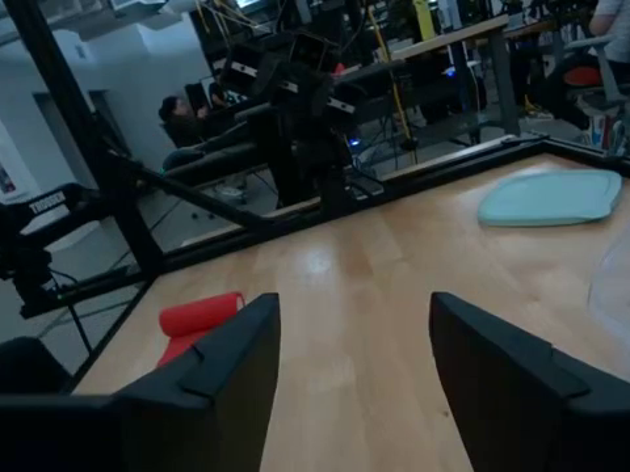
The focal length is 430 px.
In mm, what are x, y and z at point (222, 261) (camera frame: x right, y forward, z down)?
(-162, 747, 45)

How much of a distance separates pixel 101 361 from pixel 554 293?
510mm

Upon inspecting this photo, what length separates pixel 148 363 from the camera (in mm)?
486

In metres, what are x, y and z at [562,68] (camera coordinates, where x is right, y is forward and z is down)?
(1.504, 2.585, -1.018)

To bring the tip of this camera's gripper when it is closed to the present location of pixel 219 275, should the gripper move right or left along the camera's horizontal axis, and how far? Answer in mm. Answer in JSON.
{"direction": "left", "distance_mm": 163}

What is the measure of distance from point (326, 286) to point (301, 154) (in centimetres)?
28.2

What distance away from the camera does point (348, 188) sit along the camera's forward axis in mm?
775

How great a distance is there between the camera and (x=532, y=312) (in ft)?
1.18

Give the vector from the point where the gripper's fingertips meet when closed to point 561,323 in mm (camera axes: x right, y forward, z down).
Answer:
(186, 230, 51)

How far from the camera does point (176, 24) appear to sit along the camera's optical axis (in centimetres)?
438.7

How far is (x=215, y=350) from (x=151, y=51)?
16.517ft

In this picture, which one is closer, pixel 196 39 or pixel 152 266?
pixel 152 266

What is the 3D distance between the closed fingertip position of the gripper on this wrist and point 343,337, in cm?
31.5

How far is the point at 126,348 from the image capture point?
0.54 m

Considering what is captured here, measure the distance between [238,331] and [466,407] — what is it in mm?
48

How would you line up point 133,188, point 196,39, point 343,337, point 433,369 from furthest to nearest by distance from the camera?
point 196,39, point 133,188, point 343,337, point 433,369

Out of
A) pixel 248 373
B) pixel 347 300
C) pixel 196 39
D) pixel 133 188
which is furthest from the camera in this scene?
pixel 196 39

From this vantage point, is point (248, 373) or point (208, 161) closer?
point (248, 373)

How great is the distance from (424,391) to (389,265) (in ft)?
0.73

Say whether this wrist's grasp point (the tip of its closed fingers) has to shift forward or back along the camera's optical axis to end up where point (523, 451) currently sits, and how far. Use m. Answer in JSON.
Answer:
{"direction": "back", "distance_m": 0.043}

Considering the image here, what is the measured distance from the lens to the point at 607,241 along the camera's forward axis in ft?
1.39

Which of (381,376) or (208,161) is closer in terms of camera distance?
(381,376)

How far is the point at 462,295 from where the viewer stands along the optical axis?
417 millimetres

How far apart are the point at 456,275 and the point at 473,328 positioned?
391 mm

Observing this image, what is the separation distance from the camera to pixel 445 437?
27.6 centimetres

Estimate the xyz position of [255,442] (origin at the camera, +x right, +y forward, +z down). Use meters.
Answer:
(-0.012, 0.082, 0.040)

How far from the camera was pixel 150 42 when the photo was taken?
14.402 feet
